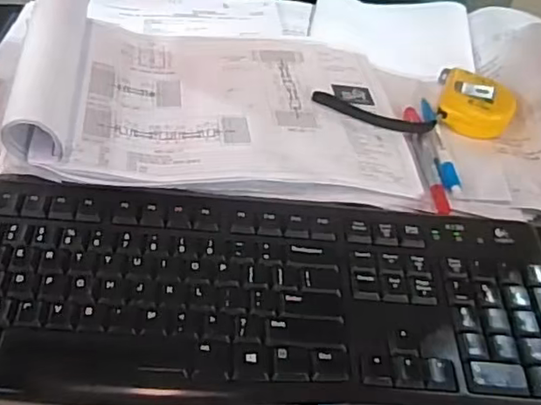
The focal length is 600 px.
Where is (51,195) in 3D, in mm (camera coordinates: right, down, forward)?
(-156, -5, 415)

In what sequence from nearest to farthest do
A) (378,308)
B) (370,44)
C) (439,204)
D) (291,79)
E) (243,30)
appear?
(378,308), (439,204), (291,79), (243,30), (370,44)

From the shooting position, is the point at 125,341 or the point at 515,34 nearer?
the point at 125,341

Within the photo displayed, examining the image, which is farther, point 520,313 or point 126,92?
point 126,92

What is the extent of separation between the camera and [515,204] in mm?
482

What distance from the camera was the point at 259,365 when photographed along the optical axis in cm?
35.8

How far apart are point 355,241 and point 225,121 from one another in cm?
14.0

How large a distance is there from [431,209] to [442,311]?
0.093 m

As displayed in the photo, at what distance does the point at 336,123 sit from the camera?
0.496 metres

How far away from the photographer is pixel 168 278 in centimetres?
38.7

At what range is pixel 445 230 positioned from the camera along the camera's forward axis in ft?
1.459

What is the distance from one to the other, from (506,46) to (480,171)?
0.181 m

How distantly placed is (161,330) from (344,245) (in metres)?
0.140

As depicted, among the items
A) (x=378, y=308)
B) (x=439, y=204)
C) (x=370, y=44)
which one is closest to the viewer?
(x=378, y=308)

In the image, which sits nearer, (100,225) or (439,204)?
(100,225)

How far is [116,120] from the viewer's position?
452 millimetres

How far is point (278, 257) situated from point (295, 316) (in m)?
0.044

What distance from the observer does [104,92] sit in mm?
473

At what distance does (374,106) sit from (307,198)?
132mm

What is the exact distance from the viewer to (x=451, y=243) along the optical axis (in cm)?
43.7

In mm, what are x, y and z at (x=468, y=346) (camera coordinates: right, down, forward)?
(121, 88, 381)

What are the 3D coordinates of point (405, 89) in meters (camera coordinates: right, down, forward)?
(0.130, -0.110, 0.586)

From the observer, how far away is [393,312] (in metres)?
0.393
